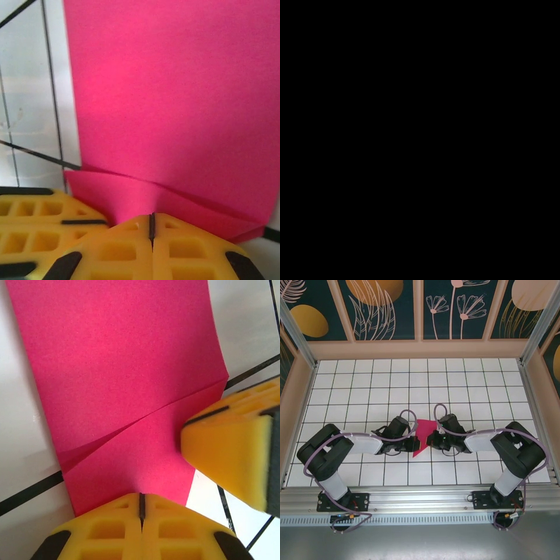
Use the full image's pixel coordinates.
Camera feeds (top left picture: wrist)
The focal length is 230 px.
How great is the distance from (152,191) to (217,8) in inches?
2.65

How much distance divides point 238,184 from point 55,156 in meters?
0.123

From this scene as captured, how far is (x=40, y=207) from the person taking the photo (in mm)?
118

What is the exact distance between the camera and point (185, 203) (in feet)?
0.271

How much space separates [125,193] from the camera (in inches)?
4.18

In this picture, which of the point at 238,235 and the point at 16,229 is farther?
the point at 16,229

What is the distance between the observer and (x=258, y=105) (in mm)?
60

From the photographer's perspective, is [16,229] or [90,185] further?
[90,185]

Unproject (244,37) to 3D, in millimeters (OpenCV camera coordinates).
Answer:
(28, -27, 60)

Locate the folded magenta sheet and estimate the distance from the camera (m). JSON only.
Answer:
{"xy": [188, 99], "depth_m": 0.075}

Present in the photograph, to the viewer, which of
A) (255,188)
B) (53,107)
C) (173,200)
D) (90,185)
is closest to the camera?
(255,188)

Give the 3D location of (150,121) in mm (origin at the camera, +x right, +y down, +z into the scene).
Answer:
(4, -7, 89)

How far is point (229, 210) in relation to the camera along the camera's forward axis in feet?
0.234

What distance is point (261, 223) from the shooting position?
0.065 metres

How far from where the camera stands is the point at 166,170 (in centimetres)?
8.7

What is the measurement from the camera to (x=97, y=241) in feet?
0.227

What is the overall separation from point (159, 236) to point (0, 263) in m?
0.065

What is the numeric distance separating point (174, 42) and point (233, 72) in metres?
0.023
